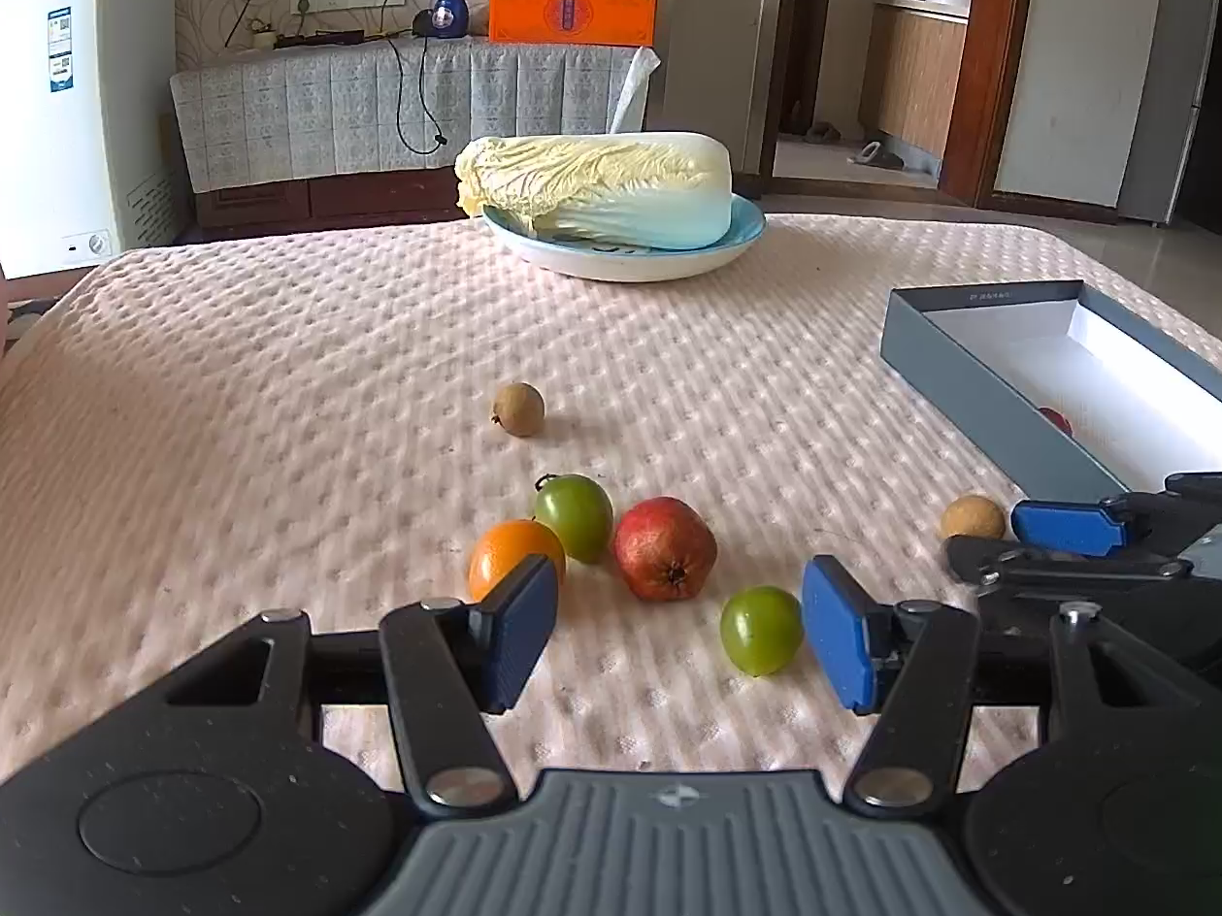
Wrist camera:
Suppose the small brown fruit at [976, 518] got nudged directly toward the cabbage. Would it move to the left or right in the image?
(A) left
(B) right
A
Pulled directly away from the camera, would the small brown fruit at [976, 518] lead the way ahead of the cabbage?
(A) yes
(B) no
B
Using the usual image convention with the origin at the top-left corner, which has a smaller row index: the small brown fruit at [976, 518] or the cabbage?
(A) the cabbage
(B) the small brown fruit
A
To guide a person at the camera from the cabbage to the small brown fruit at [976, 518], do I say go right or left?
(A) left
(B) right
B
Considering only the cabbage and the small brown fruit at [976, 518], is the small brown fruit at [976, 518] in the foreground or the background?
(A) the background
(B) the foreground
B
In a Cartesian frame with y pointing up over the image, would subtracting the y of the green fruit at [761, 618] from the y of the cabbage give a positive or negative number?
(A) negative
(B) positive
B
